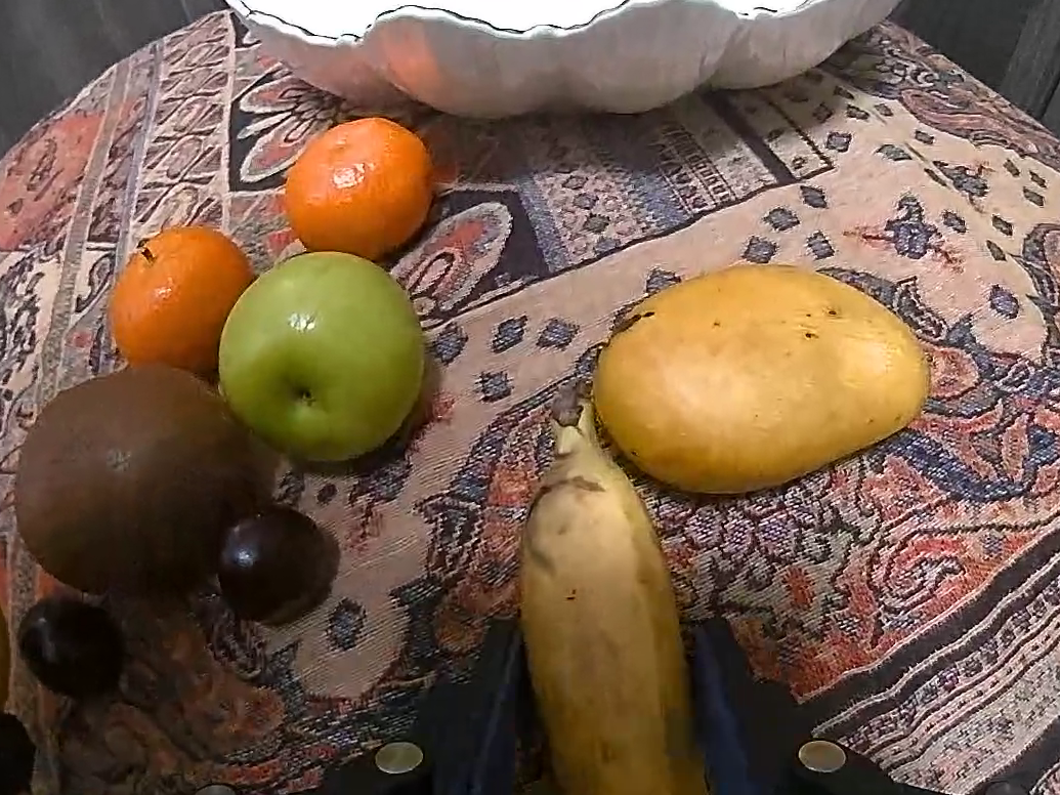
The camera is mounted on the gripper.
### Tap the small yellow fruit at pixel (742,379) on its left side, camera view. Does the small yellow fruit at pixel (742,379) end up closer or farther, relative to the green apple?
farther

### From the camera's view, the space between the green apple and the small yellow fruit at pixel (742,379) lies on which side of the small yellow fruit at pixel (742,379), right or left?
left

### To drag a selection box from the center of the banana to the center of the green apple in top-origin pixel coordinates, would the y displacement be positive or negative?
negative

